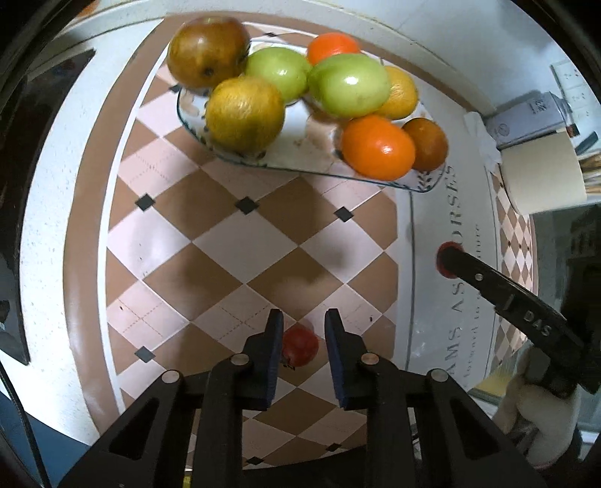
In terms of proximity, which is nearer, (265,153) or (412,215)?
(265,153)

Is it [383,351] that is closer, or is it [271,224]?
[271,224]

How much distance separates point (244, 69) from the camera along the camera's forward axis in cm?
13.0

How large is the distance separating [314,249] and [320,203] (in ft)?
0.129

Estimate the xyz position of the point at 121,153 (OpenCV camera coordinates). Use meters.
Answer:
(-0.154, -0.087, 0.137)

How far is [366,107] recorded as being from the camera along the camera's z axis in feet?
0.432

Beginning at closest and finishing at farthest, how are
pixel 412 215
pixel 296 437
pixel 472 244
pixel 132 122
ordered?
pixel 132 122 → pixel 296 437 → pixel 412 215 → pixel 472 244

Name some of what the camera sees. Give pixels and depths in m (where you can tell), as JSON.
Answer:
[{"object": "small red fruit", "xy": [299, 345], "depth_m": 0.151}, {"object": "white patterned plate", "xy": [301, 157], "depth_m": 0.175}, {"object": "box", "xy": [526, 116]}]

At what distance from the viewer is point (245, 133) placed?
12.3 cm

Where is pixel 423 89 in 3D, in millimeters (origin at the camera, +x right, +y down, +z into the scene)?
(194, -265, 259)

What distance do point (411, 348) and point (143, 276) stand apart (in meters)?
0.260

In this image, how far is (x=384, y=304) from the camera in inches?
8.00

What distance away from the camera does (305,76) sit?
13.8cm

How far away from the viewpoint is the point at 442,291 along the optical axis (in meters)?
0.231

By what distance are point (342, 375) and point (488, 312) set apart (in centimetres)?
35.2

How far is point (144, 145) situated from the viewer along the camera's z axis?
0.144 metres

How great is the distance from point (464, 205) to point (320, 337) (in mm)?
263

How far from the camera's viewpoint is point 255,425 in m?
0.159
